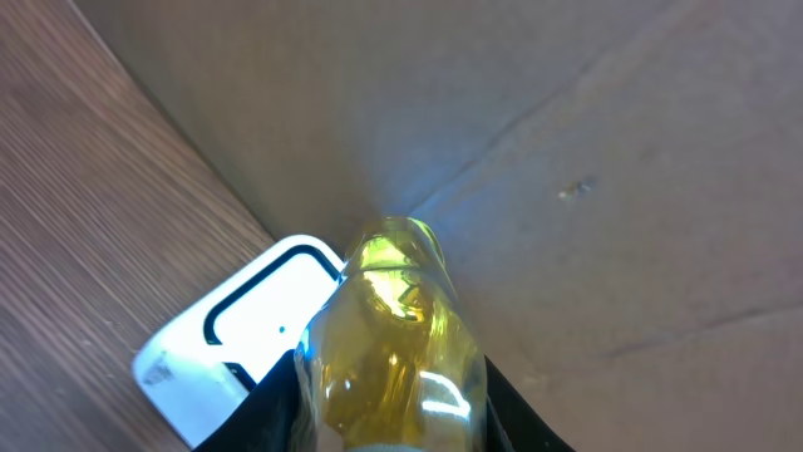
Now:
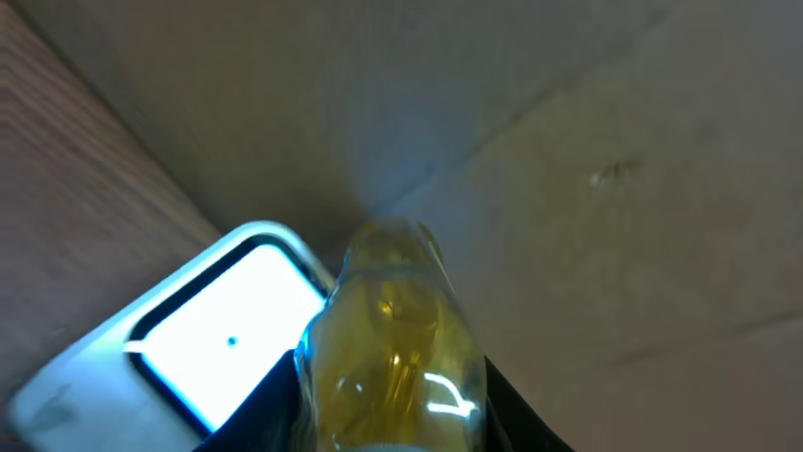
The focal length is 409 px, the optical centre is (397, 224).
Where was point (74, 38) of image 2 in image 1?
[170, 96]
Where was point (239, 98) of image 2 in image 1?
[286, 136]
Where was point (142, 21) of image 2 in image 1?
[216, 81]
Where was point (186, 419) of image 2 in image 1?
[243, 380]
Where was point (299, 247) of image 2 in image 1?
[328, 255]
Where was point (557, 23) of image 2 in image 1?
[516, 71]
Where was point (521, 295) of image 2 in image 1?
[516, 294]
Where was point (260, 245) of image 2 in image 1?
[298, 253]
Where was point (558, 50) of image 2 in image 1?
[519, 93]
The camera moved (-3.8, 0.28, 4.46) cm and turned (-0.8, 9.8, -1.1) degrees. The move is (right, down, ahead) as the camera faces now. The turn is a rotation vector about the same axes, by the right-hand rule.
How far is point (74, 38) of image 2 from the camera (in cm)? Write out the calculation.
Same point in image 1: (170, 96)
Lens distortion: small
Without the rotation = (170, 96) rotated by (0.8, -9.8, 1.1) degrees = (69, 68)
Disparity in y = 68 - 38 = 30 px
Pixels from centre = 68 - 224 = -156 px
Depth = (focal length · move down - pixels from centre · move ahead) / disparity = (409 · 0.28 - (-156) · 4.46) / 30 = (114.52 - (-695.76)) / 30 = 810.28 / 30 = 27.0 cm
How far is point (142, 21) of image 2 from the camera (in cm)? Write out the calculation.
Same point in image 1: (216, 81)
Lens distortion: small
Without the rotation = (216, 81) rotated by (0.8, -9.8, 1.1) degrees = (127, 56)
Disparity in y = 56 - 21 = 35 px
Pixels from centre = 56 - 224 = -168 px
Depth = (focal length · move down - pixels from centre · move ahead) / disparity = (409 · 0.28 - (-168) · 4.46) / 35 = (114.52 - (-749.28)) / 35 = 863.8 / 35 = 24.7 cm
